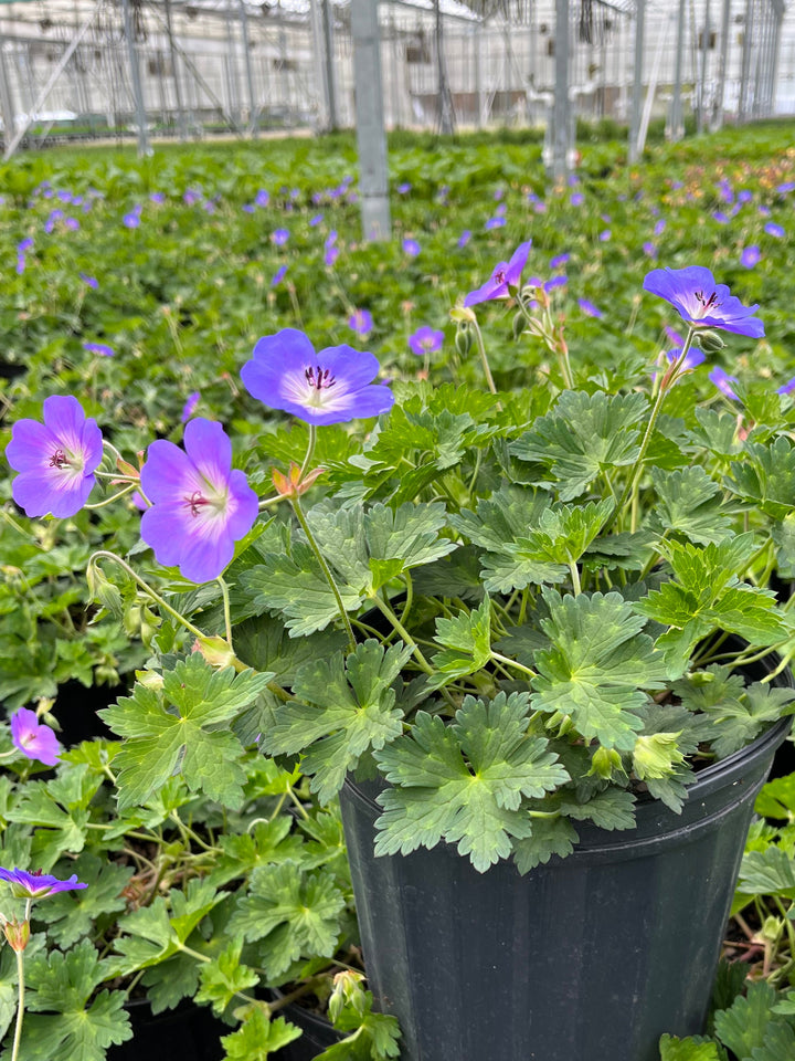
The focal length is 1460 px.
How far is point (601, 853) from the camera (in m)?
0.521
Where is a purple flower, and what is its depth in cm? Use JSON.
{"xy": [195, 502], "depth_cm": 46.7}
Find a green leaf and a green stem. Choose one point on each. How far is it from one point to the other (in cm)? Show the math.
Green leaf: pixel (466, 781), depth ≈ 50.3 cm
Green stem: pixel (324, 569), depth ≈ 50.3 cm
Difference across the image ≈ 8.8 cm
Depth difference = 50.3 - 50.3 = 0.0 cm
Straight-line distance = √(difference across the image² + depth difference²) = √(8.8² + 0.0²) = 8.8 cm
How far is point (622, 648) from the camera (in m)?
0.509
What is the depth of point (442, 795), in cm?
49.9
